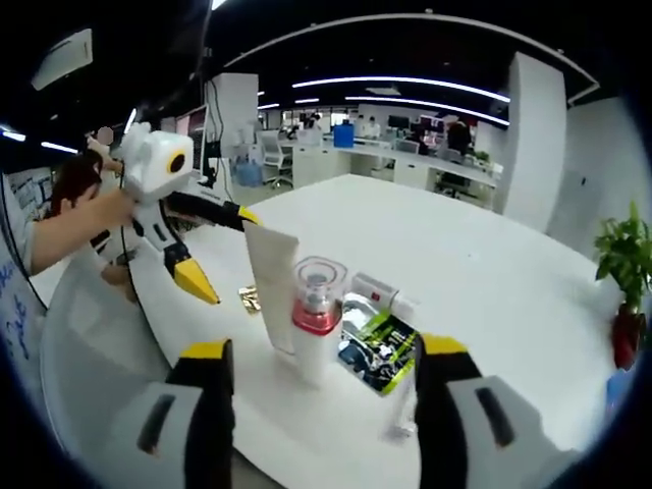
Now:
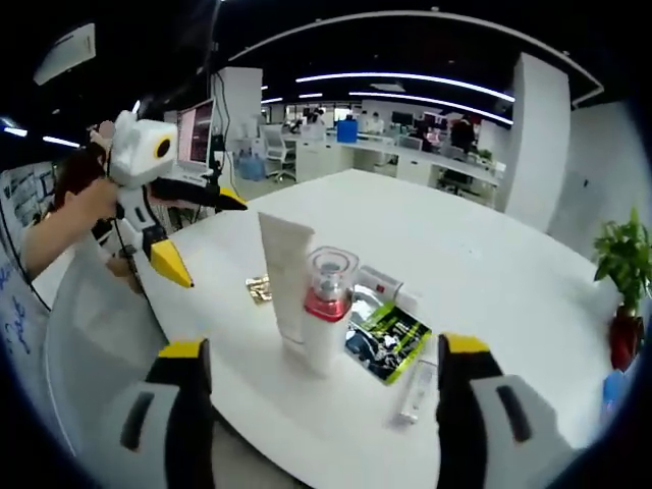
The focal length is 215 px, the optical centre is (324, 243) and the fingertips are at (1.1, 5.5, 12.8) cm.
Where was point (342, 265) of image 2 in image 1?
[329, 276]
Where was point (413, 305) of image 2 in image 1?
[409, 312]
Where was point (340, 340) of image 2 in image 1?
[332, 352]
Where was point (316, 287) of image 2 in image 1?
[303, 300]
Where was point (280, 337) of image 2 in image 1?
[272, 349]
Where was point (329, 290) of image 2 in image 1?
[317, 303]
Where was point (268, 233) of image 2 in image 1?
[253, 243]
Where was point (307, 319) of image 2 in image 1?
[296, 332]
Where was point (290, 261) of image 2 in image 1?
[277, 271]
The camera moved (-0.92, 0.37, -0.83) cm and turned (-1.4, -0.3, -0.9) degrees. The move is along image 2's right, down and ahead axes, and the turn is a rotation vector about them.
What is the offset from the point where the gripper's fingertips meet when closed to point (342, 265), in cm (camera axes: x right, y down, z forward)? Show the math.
Match in image 1: (329, 276)
Lens distortion: too large to triangulate
Depth by eye ≈ 16.0 cm
Right of the camera = (x - centre x) * depth / focal length = (342 - 324) * 16.0 / 215 = 1.3 cm
Down from the camera = (y - centre y) * depth / focal length = (265 - 243) * 16.0 / 215 = 1.6 cm
Offset = (right, down, depth) - fingertips = (1.3, 1.6, 16.0) - (1.1, 5.5, 12.8) = (0.2, -3.9, 3.2) cm
Between the fingers? no
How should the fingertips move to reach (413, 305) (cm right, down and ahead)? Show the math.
Match in image 1: (409, 312)
Lens distortion: small
Corrected for the turn = (409, 312) rotated by (1.4, 0.3, 0.9) degrees = (409, 308)
Shift in x = 409 - 413 = -4 px, too small to triangulate
Depth by eye ≈ 31.8 cm
Right of the camera ≈ 14.4 cm
Down from the camera ≈ 10.1 cm
Offset = (right, down, depth) - fingertips = (14.4, 10.1, 31.8) - (1.1, 5.5, 12.8) = (13.3, 4.6, 19.0) cm
Between the fingers? no
